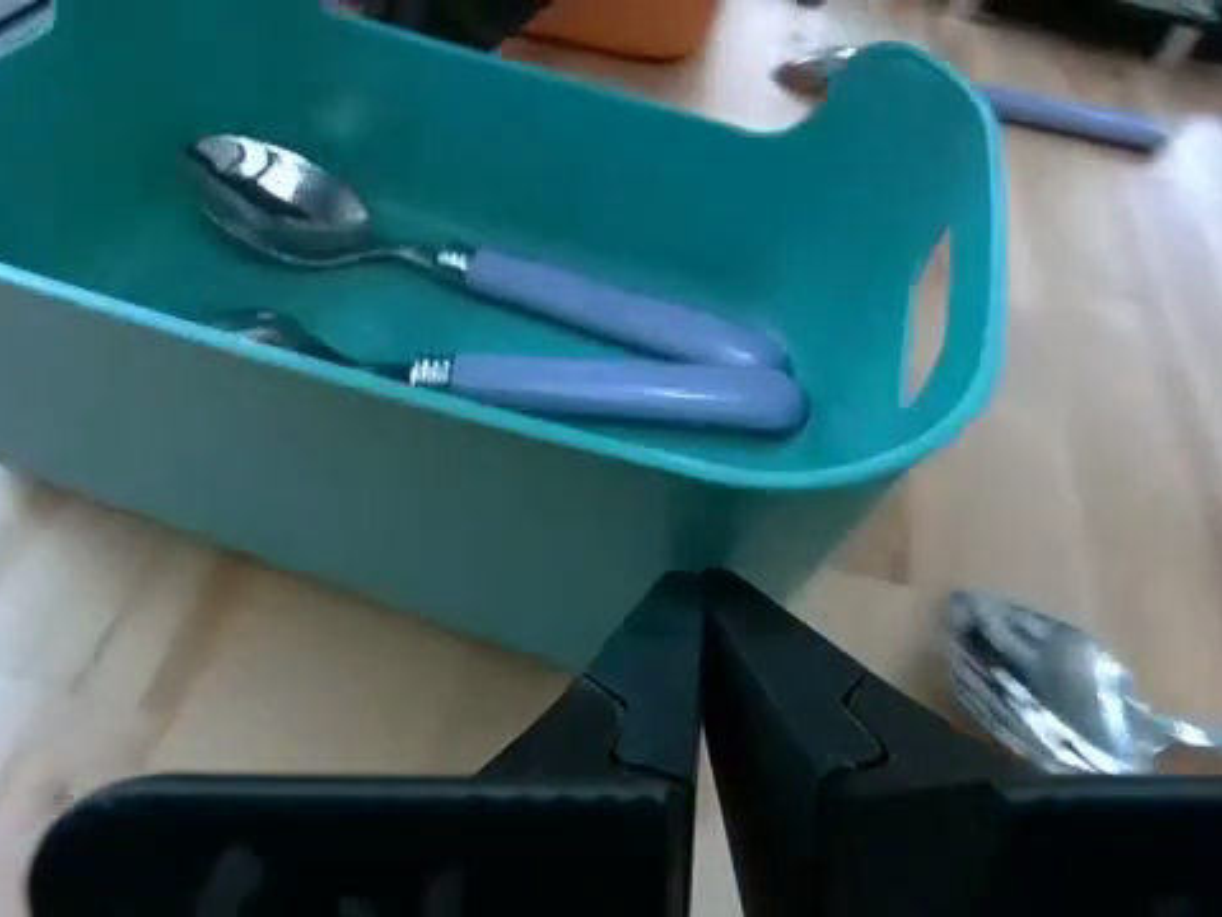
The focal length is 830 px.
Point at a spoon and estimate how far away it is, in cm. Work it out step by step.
Location: (281, 205)
Edge pixels: (197, 172), (688, 361)
Apparent size = √((688 − 197)² + (361 − 172)²) = 526 px
Real size ≈ 13.5 cm
Depth = focal length × real size ÷ apparent size = 830 × 13.5 ÷ 526 = 21.3 cm
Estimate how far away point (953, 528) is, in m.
0.20
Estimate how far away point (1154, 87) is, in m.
0.39
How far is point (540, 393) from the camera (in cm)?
19.1
